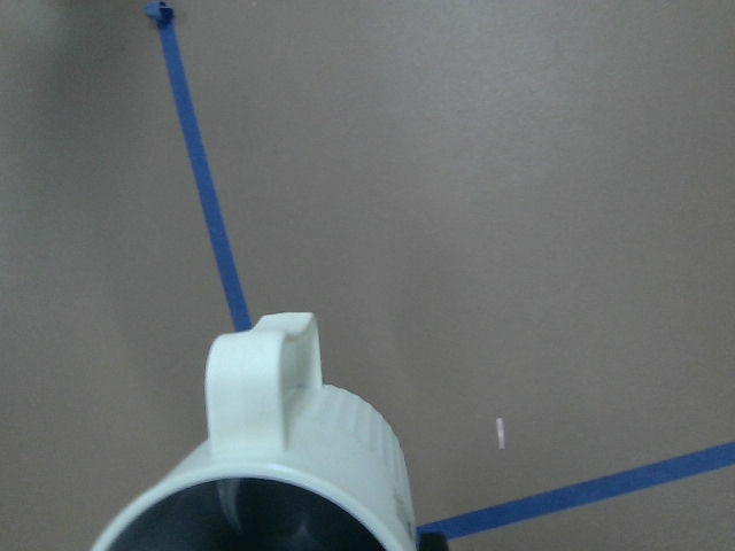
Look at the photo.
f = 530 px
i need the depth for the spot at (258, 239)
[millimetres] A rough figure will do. 306 millimeters
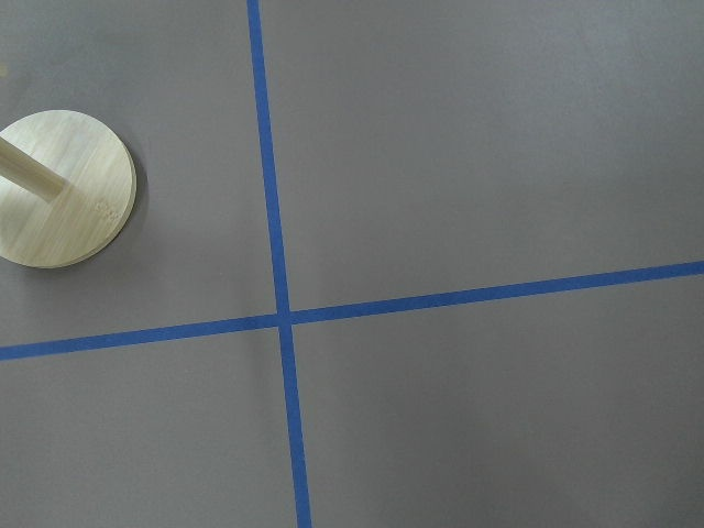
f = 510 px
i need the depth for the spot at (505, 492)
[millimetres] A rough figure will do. 375 millimeters
